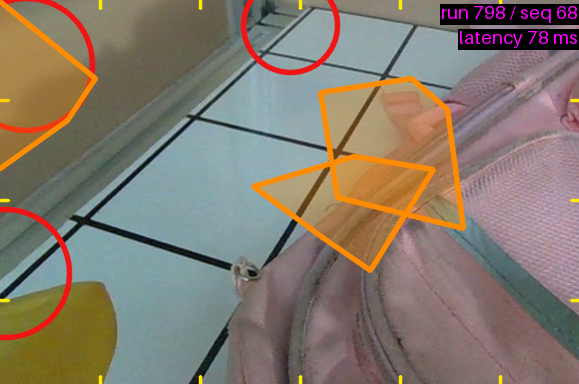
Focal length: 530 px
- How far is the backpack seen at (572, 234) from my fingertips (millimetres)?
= 118
